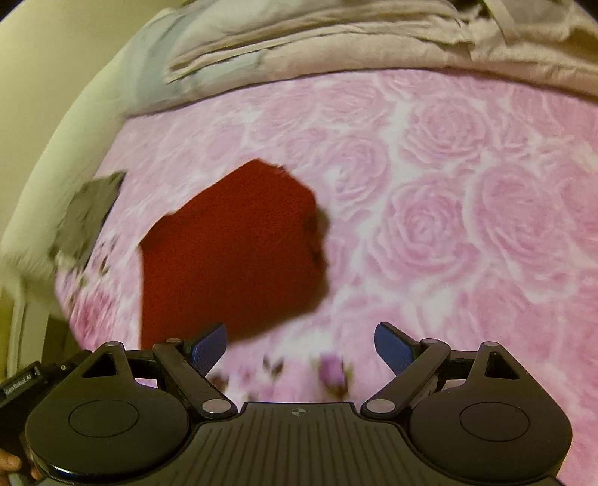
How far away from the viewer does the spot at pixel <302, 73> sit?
Roughly 18.2 inches.
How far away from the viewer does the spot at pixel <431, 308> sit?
Roughly 10.1 inches.
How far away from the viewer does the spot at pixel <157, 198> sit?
Roughly 21.9 inches.
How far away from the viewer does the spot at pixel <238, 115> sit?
Roughly 20.6 inches.
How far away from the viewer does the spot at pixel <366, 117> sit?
Roughly 14.9 inches.
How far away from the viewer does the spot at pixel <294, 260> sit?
Roughly 11.8 inches.
